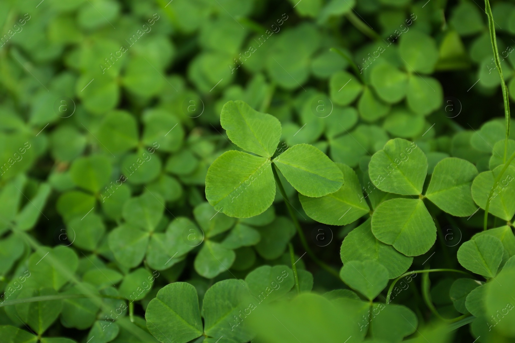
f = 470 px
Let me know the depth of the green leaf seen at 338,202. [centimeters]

12.2 cm.

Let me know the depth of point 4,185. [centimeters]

16.4 cm.

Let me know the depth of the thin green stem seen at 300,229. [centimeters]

13.1 cm.

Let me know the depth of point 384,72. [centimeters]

15.5 cm.

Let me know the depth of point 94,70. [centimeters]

18.2 cm.

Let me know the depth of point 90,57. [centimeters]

18.5 cm.

